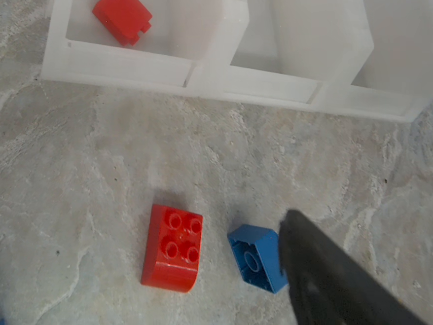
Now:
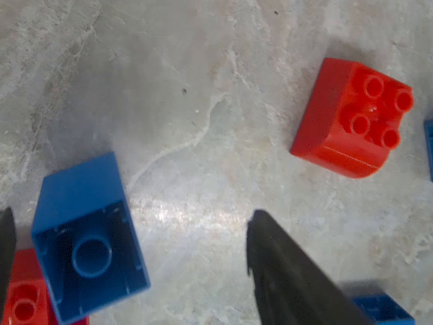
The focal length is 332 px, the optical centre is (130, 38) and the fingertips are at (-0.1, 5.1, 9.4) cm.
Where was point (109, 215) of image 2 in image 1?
out of view
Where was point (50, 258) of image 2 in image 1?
out of view
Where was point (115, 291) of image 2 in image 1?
out of view
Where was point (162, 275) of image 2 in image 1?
out of view
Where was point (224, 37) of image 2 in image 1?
[82, 204]
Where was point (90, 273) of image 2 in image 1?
out of view
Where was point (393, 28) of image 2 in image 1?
[192, 174]
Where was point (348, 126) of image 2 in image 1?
[166, 253]
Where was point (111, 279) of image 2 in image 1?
out of view
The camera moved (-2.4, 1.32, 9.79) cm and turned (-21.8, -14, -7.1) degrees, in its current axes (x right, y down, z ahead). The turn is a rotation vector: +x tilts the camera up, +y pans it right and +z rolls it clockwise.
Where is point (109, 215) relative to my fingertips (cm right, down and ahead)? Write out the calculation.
Same point in image 1: out of view, so can't triangulate
Estimated depth ≈ 11.4 cm
Right of the camera ≈ -0.7 cm
Down from the camera ≈ 5.6 cm
Offset = (right, down, depth) - fingertips = (-0.7, 5.6, 11.4) - (-0.1, 5.1, 9.4) = (-0.6, 0.5, 2.0) cm
Between the fingers? no
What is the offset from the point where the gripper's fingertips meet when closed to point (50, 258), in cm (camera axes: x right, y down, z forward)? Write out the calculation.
Same point in image 1: out of view, so can't triangulate
Estimated depth ≈ 10.8 cm
Right of the camera ≈ -2.6 cm
Down from the camera ≈ 6.7 cm
Offset = (right, down, depth) - fingertips = (-2.6, 6.7, 10.8) - (-0.1, 5.1, 9.4) = (-2.5, 1.6, 1.4) cm
Between the fingers? no
